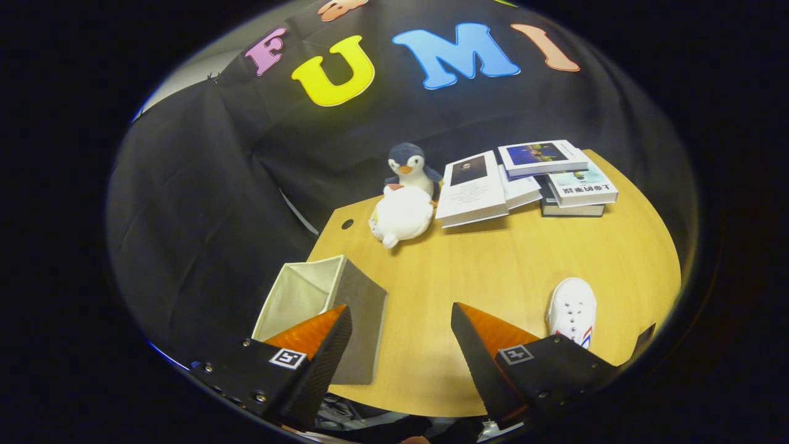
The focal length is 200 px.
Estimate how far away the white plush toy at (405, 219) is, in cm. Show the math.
Actual size ≈ 14.4 cm
Edges: (376, 205), (426, 229)
Apparent size = √((426 - 376)² + (229 - 205)²) = 55 px
Distance = focal length · actual size / apparent size = 200 · 14.4 / 55 = 52.4 cm
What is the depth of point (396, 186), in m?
0.539
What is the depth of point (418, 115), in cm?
58.3
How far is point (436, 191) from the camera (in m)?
0.592
